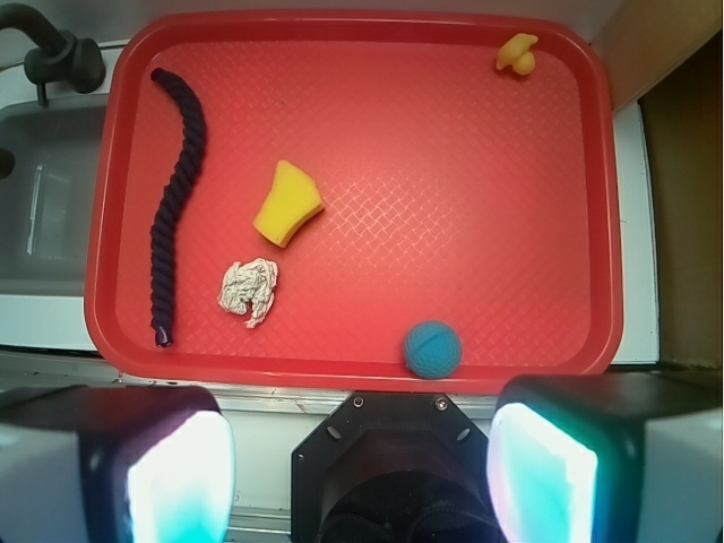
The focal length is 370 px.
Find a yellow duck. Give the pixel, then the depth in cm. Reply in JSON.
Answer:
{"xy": [518, 54], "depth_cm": 31.7}

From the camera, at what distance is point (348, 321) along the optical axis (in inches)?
12.35

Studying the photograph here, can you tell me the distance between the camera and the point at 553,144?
1.059 ft

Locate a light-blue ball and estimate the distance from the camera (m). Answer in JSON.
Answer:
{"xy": [433, 348], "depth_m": 0.290}

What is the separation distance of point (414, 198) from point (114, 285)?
0.270m

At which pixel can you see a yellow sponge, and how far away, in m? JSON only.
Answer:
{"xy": [285, 203], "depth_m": 0.299}

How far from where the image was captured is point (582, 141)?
12.80 inches

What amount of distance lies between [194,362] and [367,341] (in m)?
0.144

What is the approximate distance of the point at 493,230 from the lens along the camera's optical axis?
31.7 cm

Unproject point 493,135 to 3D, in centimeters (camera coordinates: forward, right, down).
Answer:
(32.4, 13.2, -12.5)

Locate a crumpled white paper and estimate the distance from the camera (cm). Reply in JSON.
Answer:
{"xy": [250, 290], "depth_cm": 30.2}

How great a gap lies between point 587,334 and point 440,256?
0.145 meters

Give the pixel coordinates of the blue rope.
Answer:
(174, 187)

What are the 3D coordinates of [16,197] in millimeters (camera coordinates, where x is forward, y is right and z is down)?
(333, -317, -77)

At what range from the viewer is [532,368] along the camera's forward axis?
30.5 cm

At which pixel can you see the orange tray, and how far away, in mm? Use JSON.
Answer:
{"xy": [475, 226], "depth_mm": 318}

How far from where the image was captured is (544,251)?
0.315m

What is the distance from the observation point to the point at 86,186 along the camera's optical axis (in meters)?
0.332

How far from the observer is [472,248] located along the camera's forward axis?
12.47 inches

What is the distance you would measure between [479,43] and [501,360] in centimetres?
28.6
